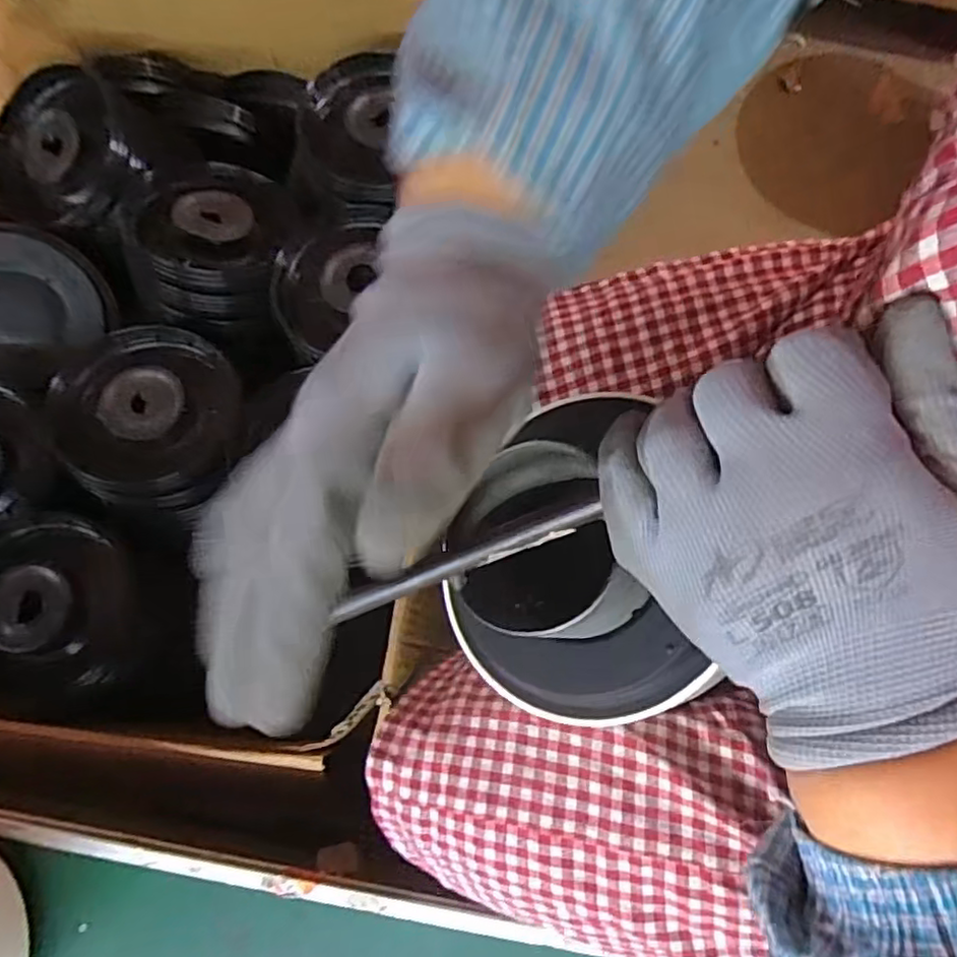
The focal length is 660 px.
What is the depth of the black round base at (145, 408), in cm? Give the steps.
Edge pixels: (47, 418), (242, 418)
Actual size ≈ 15.2 cm
Size in pixels = 242 − 47 = 195 px
Depth = focal length × actual size / size in pixels = 660 × 15.2 / 195 = 51.4 cm
